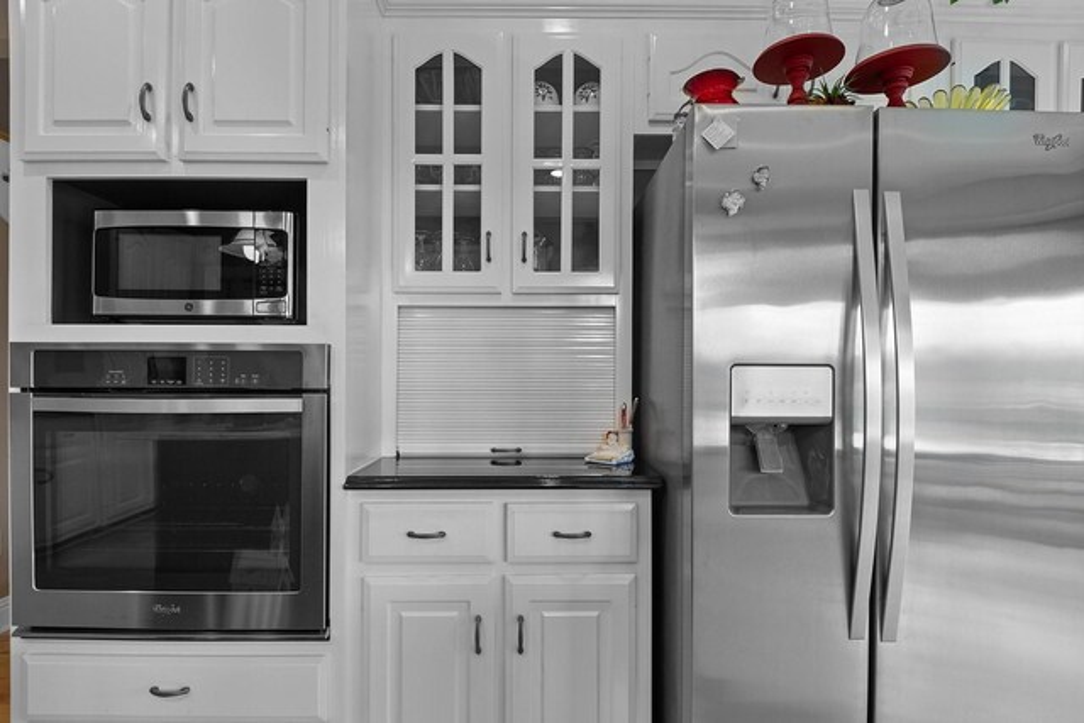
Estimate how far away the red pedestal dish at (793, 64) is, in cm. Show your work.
Edges: (837, 38), (787, 103)
Real span ≈ 20.7 cm
Apparent span = √((837 − 787)² + (103 − 38)²) = 82 px
Focal length ≈ 640 px
Distance from the camera = focal length × real span / apparent span = 640 × 20.7 / 82 = 161.6 cm
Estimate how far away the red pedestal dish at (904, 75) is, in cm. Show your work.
Edges: (845, 83), (950, 55)
Real span ≈ 27.3 cm
Apparent span = √((950 − 845)² + (83 − 55)²) = 109 px
Distance from the camera = focal length × real span / apparent span = 640 × 27.3 / 109 = 160.3 cm
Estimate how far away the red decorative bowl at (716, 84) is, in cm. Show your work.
Edges: (683, 86), (739, 86)
Real span ≈ 15.2 cm
Apparent span = 739 − 683 = 56 px
Distance from the camera = focal length × real span / apparent span = 640 × 15.2 / 56 = 173.7 cm
